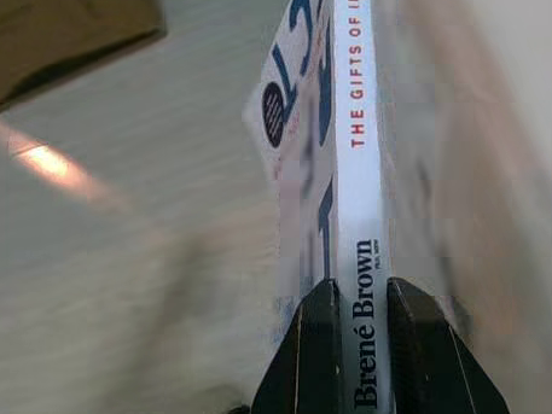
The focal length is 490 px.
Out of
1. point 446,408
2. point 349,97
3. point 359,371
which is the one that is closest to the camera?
point 446,408

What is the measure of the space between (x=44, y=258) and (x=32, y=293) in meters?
0.069

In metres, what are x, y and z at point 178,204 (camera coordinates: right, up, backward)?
(-0.186, 0.003, -0.947)

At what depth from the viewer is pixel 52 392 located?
0.848 m

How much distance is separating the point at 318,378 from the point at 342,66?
8.0 cm

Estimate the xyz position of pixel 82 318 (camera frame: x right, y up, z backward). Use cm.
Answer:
(-35.2, -20.4, -90.7)

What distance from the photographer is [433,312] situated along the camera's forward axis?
0.084 meters

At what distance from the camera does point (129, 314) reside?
2.921 ft

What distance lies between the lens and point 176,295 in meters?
0.858

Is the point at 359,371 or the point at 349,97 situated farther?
the point at 349,97

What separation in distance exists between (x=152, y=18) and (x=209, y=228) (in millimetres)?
475

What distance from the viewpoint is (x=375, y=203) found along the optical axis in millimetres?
105

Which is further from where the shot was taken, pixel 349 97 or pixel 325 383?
pixel 349 97

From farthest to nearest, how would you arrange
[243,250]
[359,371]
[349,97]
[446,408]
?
1. [243,250]
2. [349,97]
3. [359,371]
4. [446,408]

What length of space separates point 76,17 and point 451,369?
1.076m

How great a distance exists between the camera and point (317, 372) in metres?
0.073

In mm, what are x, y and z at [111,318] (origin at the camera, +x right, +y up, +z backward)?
(-296, -202, -894)

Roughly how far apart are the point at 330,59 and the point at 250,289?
2.335 feet

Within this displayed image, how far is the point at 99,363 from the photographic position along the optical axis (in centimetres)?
86.3

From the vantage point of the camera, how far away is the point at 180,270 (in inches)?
34.42

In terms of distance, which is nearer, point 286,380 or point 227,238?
point 286,380

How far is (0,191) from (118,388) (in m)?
0.511

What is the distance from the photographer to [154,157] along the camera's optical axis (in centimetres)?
99.7
